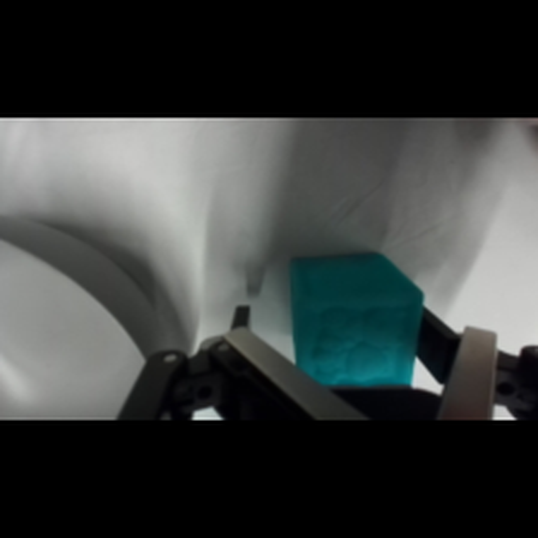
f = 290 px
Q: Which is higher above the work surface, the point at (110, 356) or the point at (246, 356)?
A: The point at (246, 356).
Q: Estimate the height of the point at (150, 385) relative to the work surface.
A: 90 mm.
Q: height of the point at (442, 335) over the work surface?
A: 59 mm.
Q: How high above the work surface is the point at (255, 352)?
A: 76 mm.
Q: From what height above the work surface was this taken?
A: 159 mm.
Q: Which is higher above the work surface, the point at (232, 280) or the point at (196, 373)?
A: The point at (196, 373).
